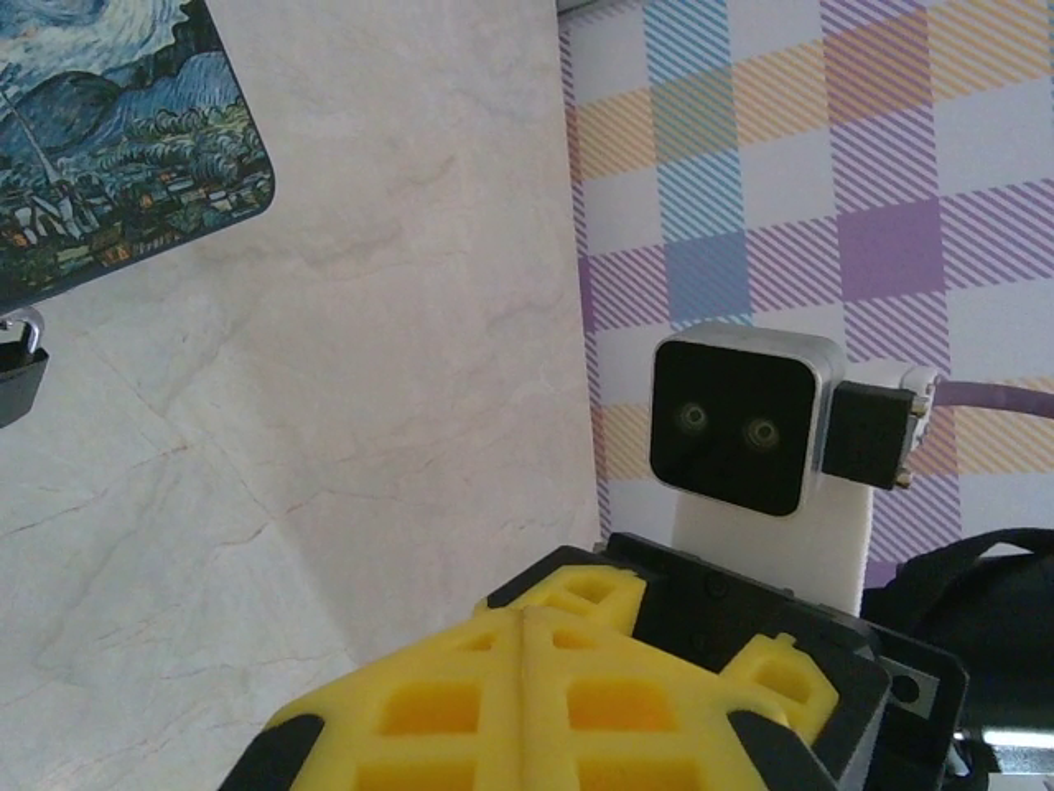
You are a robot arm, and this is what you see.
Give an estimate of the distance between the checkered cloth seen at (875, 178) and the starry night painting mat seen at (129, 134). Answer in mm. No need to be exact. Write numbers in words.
six hundred fifty-nine millimetres

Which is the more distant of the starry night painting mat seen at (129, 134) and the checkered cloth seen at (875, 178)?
the checkered cloth

